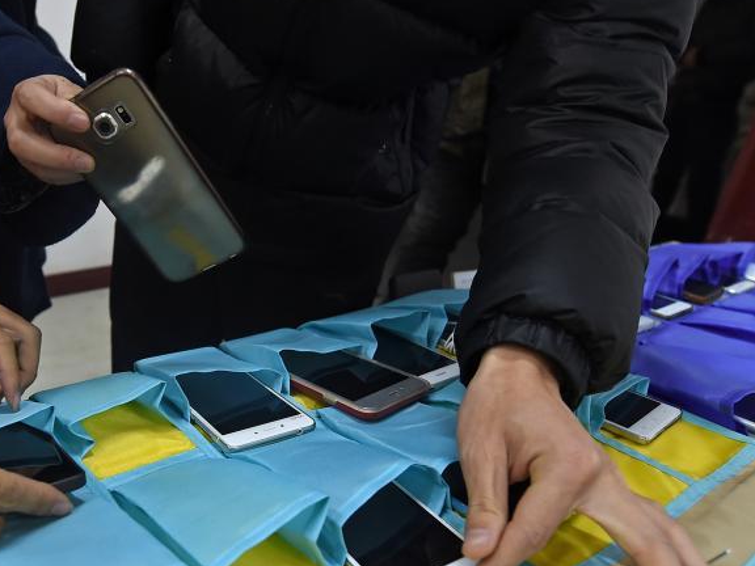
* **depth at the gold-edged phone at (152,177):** 49.6 cm
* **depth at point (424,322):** 68.0 cm
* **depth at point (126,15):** 68.2 cm
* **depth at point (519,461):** 45.5 cm
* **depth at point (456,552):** 42.5 cm
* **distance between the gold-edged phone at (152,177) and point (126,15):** 28.4 cm
